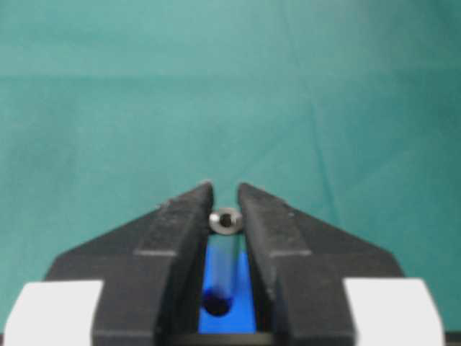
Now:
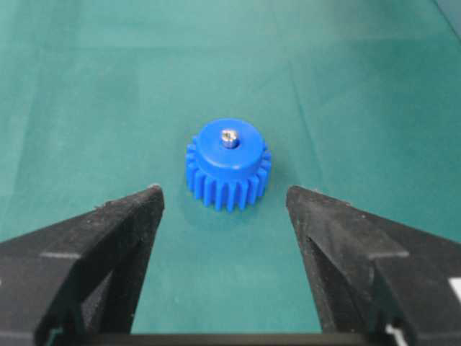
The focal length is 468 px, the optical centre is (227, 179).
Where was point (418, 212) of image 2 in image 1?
out of view
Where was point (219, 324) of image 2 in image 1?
out of view
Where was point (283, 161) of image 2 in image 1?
hidden
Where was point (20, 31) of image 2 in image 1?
out of view
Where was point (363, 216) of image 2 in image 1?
on the gripper
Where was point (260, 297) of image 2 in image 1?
out of view
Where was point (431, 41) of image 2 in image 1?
out of view
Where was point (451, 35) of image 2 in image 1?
out of view
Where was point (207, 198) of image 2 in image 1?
out of view
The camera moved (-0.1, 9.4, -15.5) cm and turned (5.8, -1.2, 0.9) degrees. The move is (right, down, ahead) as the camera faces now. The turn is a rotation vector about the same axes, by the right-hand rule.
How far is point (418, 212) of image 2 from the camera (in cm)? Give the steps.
Match in image 1: out of view, so can't triangulate
Estimated depth: about 37.3 cm
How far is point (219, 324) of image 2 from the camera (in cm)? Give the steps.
Match in image 1: out of view, so can't triangulate
Estimated depth: about 30.6 cm
